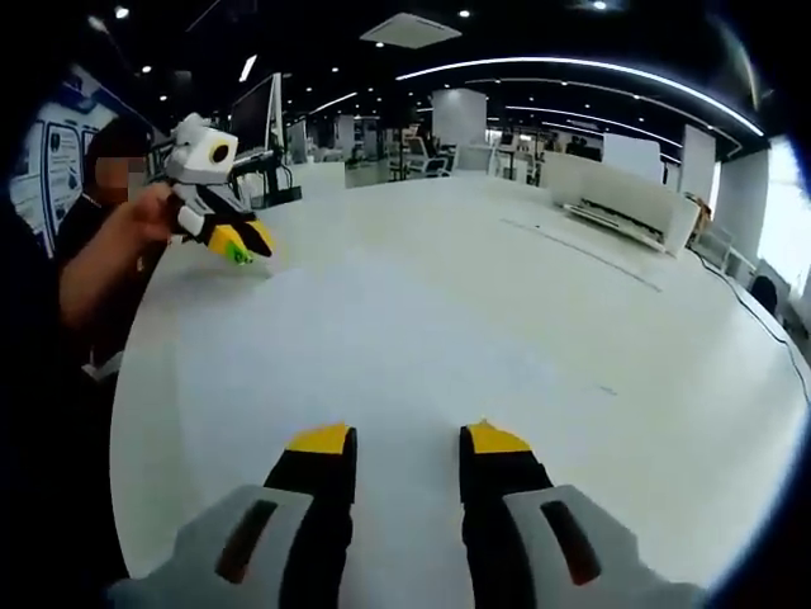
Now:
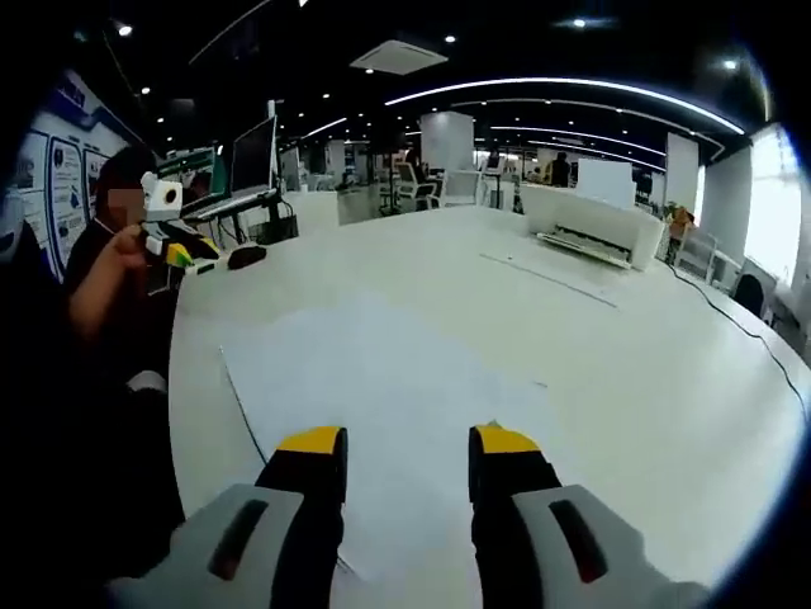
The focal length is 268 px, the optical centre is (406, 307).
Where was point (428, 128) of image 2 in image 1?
[440, 105]
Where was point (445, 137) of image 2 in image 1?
[457, 115]
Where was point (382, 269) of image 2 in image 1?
[385, 230]
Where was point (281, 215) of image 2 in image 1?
[281, 183]
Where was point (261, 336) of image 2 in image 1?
[225, 309]
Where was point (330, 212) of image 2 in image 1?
[336, 180]
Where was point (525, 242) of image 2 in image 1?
[549, 213]
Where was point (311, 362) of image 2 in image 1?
[276, 344]
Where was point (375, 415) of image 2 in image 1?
hidden
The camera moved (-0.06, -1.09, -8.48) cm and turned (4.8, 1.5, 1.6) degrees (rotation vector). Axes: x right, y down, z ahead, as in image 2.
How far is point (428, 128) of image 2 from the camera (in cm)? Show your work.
In image 1: (440, 105)
Lens distortion: too large to triangulate
Estimated depth ≈ 512.8 cm
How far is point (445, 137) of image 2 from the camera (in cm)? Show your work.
In image 1: (457, 115)
Lens distortion: too large to triangulate
Estimated depth ≈ 519.9 cm
